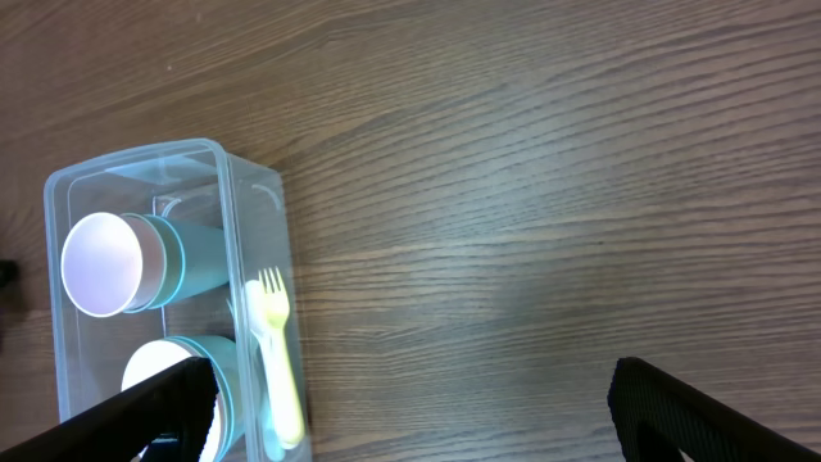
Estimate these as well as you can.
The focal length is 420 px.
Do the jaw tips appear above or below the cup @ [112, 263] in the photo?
The jaw tips appear below the cup @ [112, 263] in the photo.
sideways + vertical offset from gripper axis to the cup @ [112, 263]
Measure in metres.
Shift 0.213 metres left and 0.074 metres down.
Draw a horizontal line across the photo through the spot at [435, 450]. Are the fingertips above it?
Yes.
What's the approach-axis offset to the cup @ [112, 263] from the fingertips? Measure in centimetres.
The cup @ [112, 263] is 18.6 centimetres ahead.
